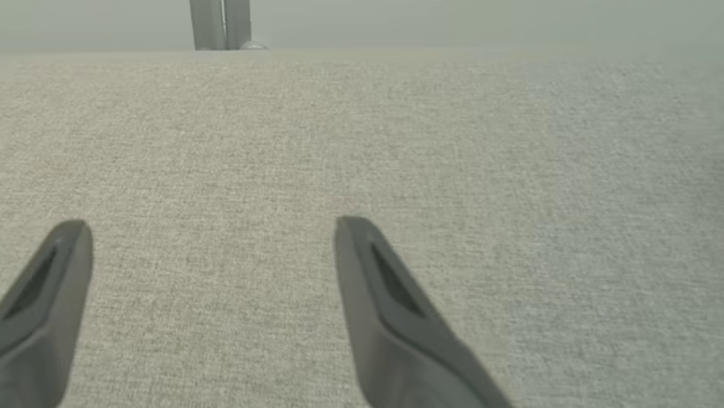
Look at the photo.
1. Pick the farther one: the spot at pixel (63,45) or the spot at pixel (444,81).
The spot at pixel (63,45).
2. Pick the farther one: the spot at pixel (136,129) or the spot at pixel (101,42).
The spot at pixel (101,42).
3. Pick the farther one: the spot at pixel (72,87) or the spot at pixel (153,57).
The spot at pixel (153,57).
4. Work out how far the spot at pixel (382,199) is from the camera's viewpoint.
28.0 centimetres.
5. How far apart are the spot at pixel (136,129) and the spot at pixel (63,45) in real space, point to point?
50.0 centimetres.
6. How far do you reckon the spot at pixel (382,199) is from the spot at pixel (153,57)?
22.9 centimetres.
